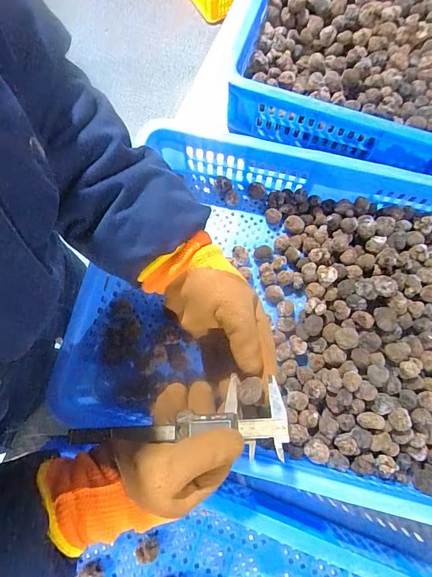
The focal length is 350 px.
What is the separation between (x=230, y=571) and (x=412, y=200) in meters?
0.55

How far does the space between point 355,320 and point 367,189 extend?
0.627 feet

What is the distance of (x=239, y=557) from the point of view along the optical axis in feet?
1.45

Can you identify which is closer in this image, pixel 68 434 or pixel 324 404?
pixel 68 434

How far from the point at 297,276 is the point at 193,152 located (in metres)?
0.24

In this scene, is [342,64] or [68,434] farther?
[342,64]

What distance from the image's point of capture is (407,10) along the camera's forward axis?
1.903ft

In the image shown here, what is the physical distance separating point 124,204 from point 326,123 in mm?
365

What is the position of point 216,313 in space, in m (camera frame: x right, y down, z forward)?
(0.000, 0.023, 0.325)

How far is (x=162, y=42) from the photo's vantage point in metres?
1.72

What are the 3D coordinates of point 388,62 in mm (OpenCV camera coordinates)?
(273, -359, 563)

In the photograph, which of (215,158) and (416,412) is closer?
(416,412)

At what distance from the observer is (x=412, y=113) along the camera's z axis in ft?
1.75

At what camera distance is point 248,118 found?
0.57 m

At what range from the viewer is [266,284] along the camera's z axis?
510 mm

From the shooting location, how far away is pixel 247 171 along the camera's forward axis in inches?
21.07

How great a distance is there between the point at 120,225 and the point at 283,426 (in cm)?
22.6

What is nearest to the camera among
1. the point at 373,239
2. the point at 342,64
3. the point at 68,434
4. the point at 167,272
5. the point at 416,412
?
the point at 167,272

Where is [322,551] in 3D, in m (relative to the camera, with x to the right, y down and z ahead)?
(0.108, 0.267, 0.361)

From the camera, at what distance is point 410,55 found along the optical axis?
22.23 inches

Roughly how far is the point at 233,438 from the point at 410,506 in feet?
0.74

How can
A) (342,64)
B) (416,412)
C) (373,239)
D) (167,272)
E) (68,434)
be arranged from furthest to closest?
(342,64), (373,239), (416,412), (68,434), (167,272)

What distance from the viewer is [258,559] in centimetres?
44.1
